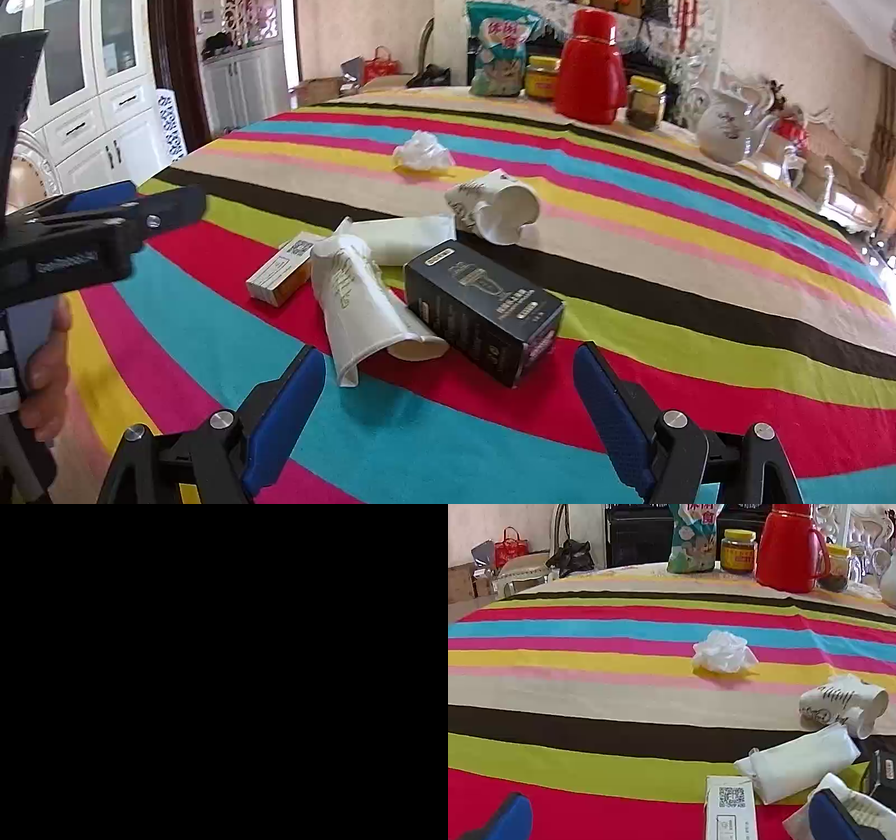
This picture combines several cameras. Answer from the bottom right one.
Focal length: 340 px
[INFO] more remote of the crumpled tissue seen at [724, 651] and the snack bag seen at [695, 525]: the snack bag
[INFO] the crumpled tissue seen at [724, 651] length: 0.075m
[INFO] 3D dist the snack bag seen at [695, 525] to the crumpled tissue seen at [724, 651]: 0.460m
